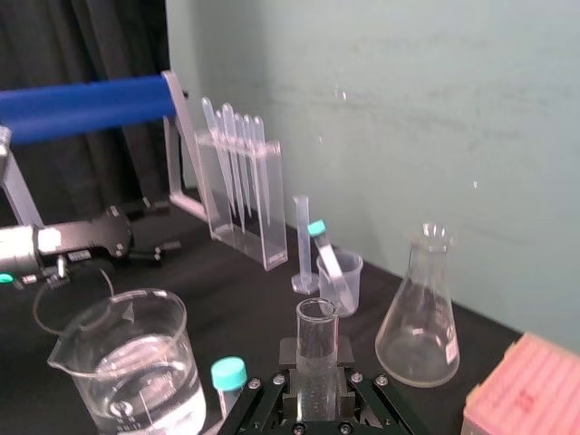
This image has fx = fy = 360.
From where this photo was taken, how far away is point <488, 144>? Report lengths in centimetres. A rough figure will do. roughly 61 cm
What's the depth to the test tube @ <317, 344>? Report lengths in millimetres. roughly 145 mm
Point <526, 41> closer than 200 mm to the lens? nope
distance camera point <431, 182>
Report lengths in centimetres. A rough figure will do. roughly 72 cm
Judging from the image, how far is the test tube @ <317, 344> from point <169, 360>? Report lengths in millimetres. roughly 173 mm
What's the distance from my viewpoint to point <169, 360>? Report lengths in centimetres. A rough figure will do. roughly 27 cm
